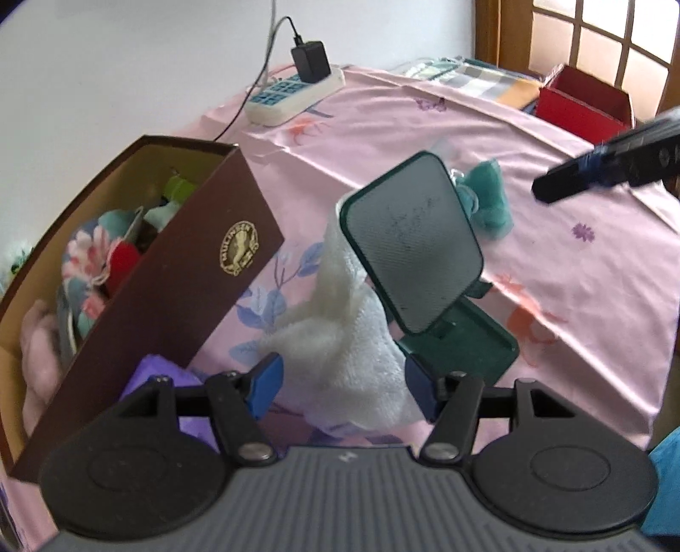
The straight-line distance between the white fluffy towel seen at (340, 340) and the brown cardboard box seen at (179, 289) is 12 centimeters.
In this image, the depth of the brown cardboard box seen at (179, 289) is roughly 19 centimeters.
Looking through the camera, the pink tablecloth seen at (425, 140) is about 35 centimeters away.
The range from the camera to the white fluffy towel seen at (340, 340) is 17 centimeters.
The estimated depth of the spot at (311, 415) from the camera is 17 centimeters.
In camera coordinates, the spot at (548, 406) has a depth of 8 centimeters.
